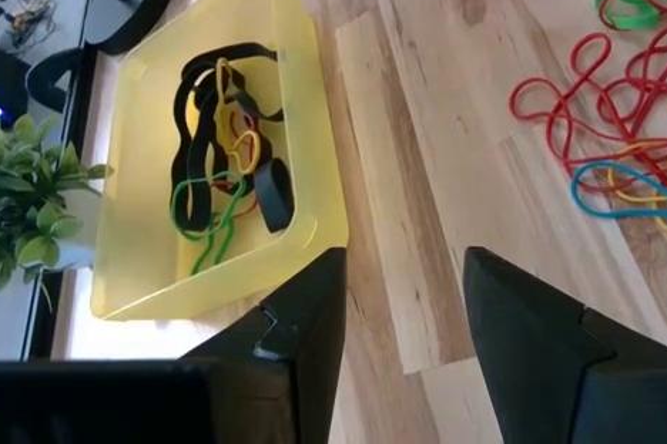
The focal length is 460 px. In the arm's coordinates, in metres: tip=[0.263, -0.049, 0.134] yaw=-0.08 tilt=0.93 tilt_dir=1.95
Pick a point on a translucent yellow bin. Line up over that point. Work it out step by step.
Translucent yellow bin: at (250, 10)
Where the gripper would land: (550, 346)
Error right in the image ~ -0.196 m
Error up in the image ~ 0.287 m
Image right, in the arm's axes = (cos(yaw), sin(yaw)) = (cos(-0.08), sin(-0.08)) = (0.997, -0.080)
Image up, in the arm's axes = (-sin(yaw), cos(yaw)) = (0.080, 0.997)
Move = error right * image right + error up * image up = -0.196 * (0.997, -0.080) + 0.287 * (0.080, 0.997) = (-0.172, 0.302) m
New position = tip + move = (0.263, -0.049) + (-0.172, 0.302) = (0.091, 0.253) m
Distance to move = sqrt((-0.172)**2 + 0.302**2) = 0.348 m
Already lined up (within 0.02 m)? 0.348 >= 0.02, so no
